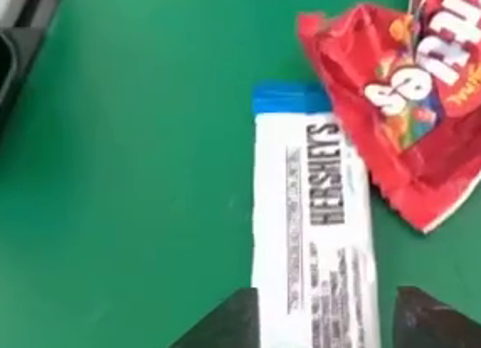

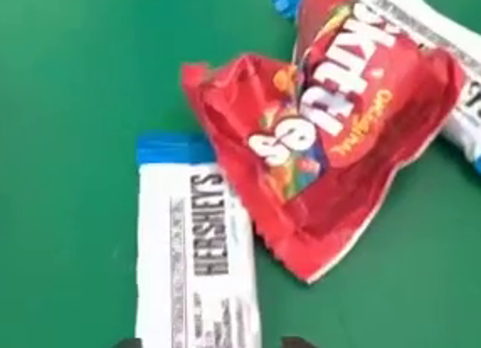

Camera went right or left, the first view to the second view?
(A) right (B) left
(A) right
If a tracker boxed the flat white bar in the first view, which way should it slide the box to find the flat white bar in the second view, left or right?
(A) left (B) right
(A) left
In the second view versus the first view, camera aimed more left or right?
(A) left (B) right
(B) right
